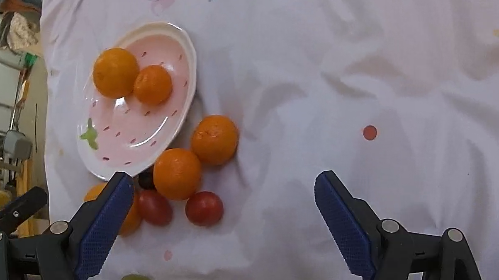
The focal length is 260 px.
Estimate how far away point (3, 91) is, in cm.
186.0
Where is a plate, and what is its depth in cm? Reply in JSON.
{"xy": [122, 133], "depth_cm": 29.7}
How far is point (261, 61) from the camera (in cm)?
22.7
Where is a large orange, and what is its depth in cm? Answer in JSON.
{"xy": [115, 70], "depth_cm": 28.0}
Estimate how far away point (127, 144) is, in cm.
28.5
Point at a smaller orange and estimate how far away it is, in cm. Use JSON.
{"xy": [214, 139], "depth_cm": 20.6}
